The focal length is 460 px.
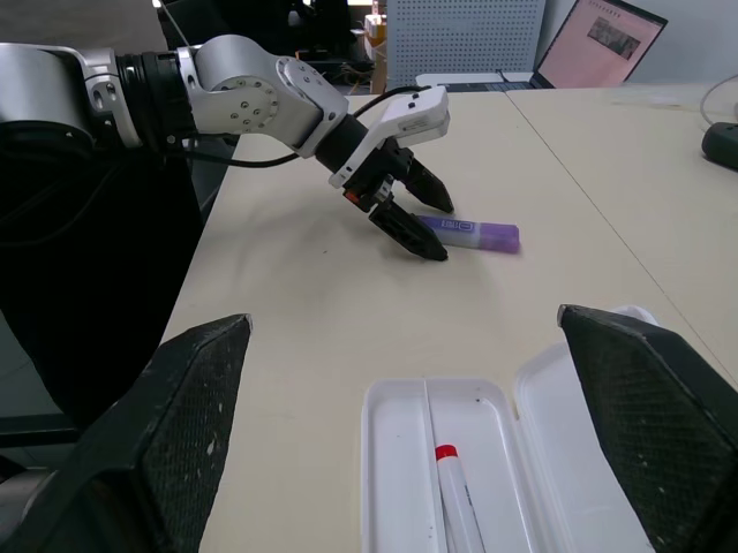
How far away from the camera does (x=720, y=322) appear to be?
13.52 inches

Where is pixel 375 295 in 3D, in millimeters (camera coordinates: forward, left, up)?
(359, -12, -14)

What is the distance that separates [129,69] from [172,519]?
320 mm

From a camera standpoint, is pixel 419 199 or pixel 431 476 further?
pixel 419 199

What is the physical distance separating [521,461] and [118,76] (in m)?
0.35

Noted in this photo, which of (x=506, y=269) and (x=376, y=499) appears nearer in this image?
(x=376, y=499)

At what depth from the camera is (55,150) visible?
11.24 inches

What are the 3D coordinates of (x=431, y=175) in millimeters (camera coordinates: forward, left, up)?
(430, -67, 97)

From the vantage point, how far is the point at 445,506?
23.7 centimetres

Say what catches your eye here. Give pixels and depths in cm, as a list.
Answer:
- red marker (459, 502): 23.7 cm

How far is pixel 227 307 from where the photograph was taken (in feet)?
1.16

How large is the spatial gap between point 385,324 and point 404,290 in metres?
0.04

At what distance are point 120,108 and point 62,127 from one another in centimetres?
3.9

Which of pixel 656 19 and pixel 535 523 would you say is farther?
pixel 656 19

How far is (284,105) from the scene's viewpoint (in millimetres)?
341

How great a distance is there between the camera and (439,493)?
24.2 centimetres

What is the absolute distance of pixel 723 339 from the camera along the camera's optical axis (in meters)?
0.33

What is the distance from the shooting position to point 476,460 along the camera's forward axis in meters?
0.25
